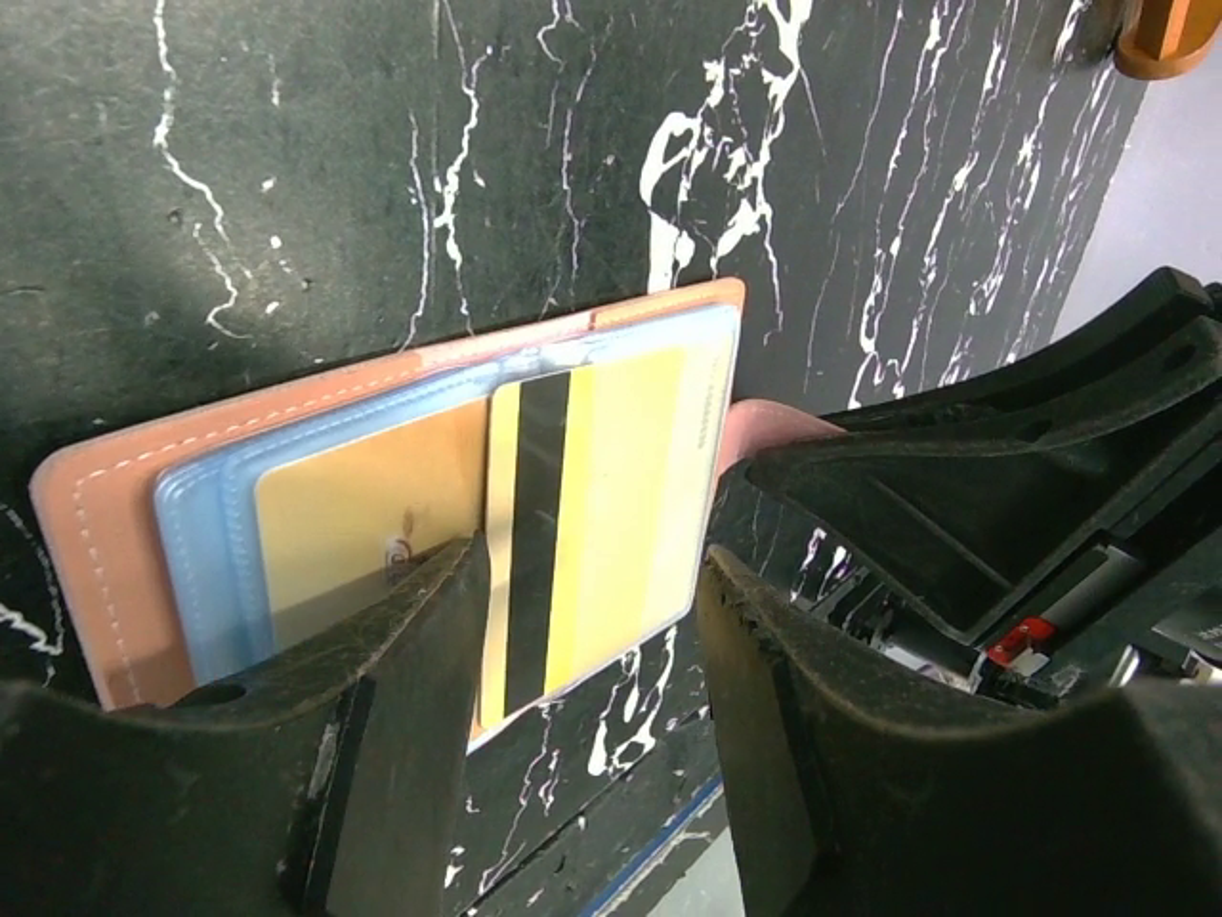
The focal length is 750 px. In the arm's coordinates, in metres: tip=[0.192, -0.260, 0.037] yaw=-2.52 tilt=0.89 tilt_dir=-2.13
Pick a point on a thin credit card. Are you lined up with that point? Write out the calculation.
Thin credit card: at (600, 449)
Going straight down, the gripper lands at: (529, 524)
Offset right in the picture ≈ 0.022 m
Offset up in the picture ≈ 0.009 m
Picture right, in the arm's axes = (cos(yaw), sin(yaw)) = (cos(-2.52), sin(-2.52)) = (-0.813, -0.582)
Picture up, in the arm's axes = (-sin(yaw), cos(yaw)) = (0.582, -0.813)
Move = offset right × picture right + offset up × picture up = 0.022 × (-0.813, -0.582) + 0.009 × (0.582, -0.813) = (-0.013, -0.020) m
Goal = tip + move = (0.192, -0.260) + (-0.013, -0.020) = (0.179, -0.280) m
Distance to move = √((-0.013)² + (-0.020)²) = 0.024 m
Lined up (within 0.02 m)? 0.024 ≥ 0.02, so no
